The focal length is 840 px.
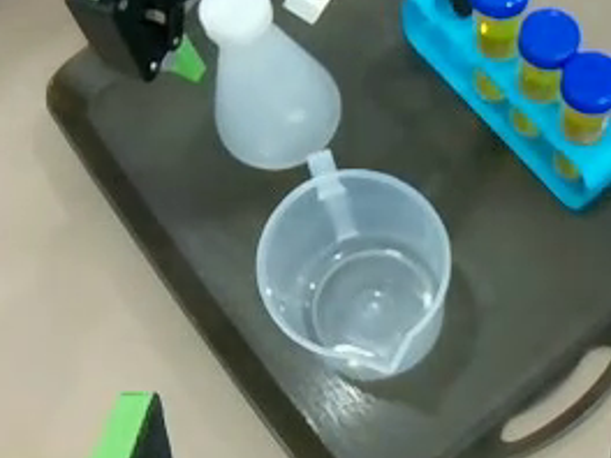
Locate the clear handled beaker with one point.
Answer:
(350, 274)

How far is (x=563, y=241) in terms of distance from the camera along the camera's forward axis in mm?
507

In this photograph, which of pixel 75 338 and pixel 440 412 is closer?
pixel 440 412

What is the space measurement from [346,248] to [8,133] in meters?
0.28

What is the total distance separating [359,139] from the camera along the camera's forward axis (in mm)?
551

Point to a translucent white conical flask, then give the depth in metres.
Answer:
[258,100], 0.488 metres

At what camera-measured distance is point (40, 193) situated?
1.912 feet

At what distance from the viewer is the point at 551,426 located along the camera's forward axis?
0.44 metres

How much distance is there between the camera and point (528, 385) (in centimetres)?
48.5

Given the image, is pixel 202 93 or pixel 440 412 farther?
pixel 202 93

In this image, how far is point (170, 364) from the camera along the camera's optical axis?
53.0 cm

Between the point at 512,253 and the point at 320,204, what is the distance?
0.14m

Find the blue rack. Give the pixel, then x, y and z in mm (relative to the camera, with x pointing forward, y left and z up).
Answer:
[528,123], at (510, -139, 65)

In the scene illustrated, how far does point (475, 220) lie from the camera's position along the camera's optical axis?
1.709 feet

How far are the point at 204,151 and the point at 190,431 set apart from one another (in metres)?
0.19

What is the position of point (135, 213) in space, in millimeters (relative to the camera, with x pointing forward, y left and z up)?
(545, 112, 9)

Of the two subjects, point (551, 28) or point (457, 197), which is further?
point (457, 197)

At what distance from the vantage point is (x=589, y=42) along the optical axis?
0.55 meters

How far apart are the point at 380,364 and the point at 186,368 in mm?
166

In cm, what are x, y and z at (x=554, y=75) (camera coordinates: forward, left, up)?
(46.0, -14.2, 8.7)
